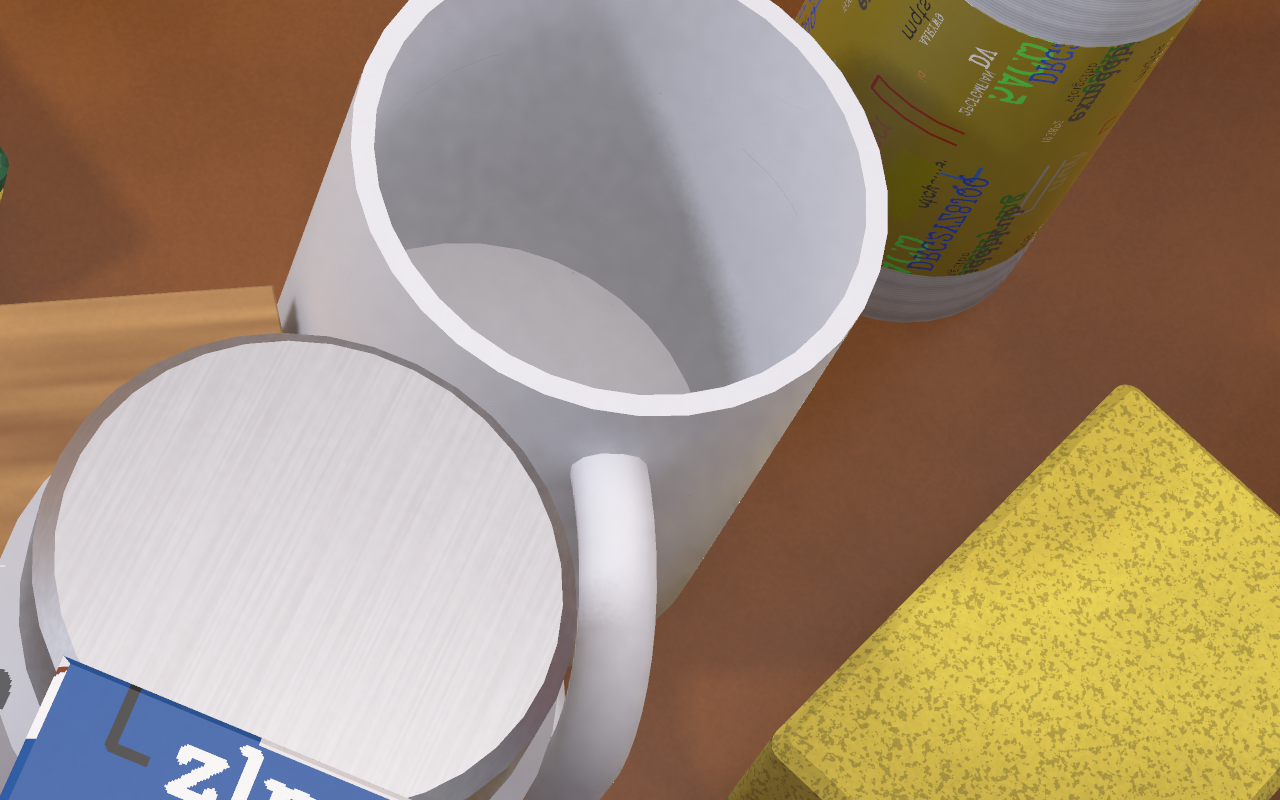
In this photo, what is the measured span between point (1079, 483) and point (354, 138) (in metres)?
0.13

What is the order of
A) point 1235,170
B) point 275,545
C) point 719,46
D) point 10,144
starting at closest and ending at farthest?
point 275,545, point 719,46, point 10,144, point 1235,170

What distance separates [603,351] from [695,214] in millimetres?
33

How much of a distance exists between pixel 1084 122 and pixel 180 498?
199mm

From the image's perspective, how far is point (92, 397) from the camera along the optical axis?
505 millimetres

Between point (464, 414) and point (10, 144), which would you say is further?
point (10, 144)

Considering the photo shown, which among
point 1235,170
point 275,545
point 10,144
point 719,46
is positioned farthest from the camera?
point 1235,170

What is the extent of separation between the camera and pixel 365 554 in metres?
0.40

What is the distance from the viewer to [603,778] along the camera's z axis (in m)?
0.49

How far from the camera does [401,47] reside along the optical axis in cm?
50.0

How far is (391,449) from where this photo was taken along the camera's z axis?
40.2 cm

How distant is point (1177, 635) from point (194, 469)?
0.645ft

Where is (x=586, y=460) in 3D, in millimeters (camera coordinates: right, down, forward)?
(-7, 8, 492)

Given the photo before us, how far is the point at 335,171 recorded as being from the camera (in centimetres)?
50.1

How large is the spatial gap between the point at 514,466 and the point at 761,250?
0.476 ft

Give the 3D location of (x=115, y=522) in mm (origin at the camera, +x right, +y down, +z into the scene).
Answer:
(-53, 12, 390)

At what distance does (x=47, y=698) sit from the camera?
31.5cm

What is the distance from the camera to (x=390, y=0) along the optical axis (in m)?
0.60

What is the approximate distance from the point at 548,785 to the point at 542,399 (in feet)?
0.17

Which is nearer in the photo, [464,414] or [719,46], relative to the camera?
[464,414]

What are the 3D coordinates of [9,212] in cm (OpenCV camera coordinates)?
(-9.3, -2.8, 56.7)

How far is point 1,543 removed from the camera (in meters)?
0.49
